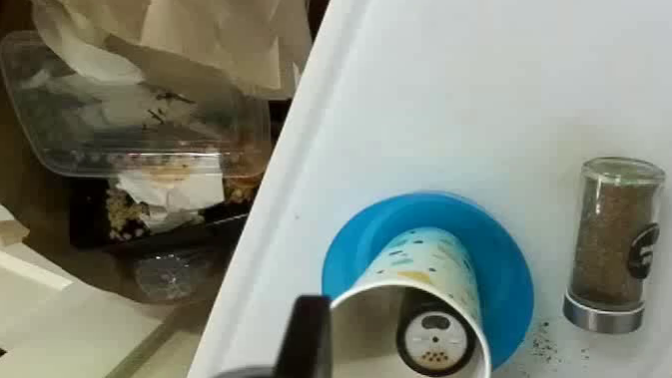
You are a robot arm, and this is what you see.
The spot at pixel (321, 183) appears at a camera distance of 17.6in.
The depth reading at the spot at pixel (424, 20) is 16.0in.
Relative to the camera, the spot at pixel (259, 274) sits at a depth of 18.8in.
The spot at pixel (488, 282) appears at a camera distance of 16.6in.
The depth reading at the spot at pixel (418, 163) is 16.9in.
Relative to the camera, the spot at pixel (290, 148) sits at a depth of 17.4in.
